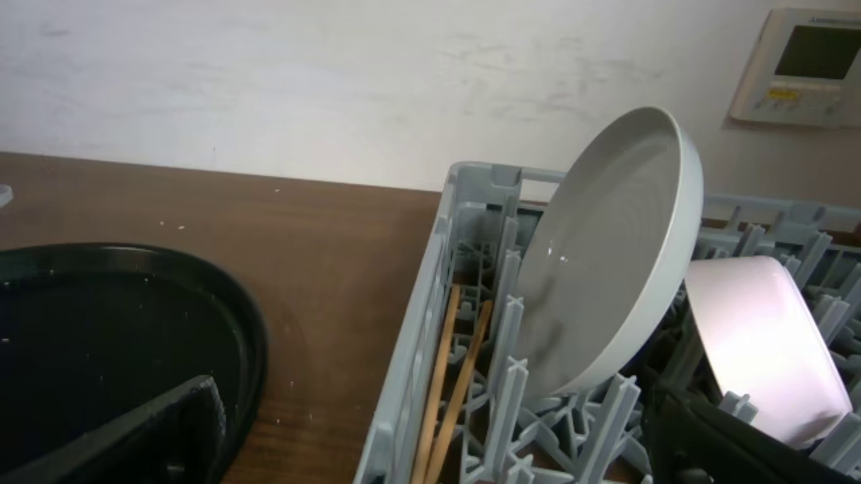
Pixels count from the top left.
**Please estimate how far the black tray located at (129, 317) lies ahead of the gripper tips along its pointing axis. Measure in inches.**
8.8 inches

**State the lateral offset of the black tray with respect to the gripper tips. Measure in inches.**
Left 9.7 inches

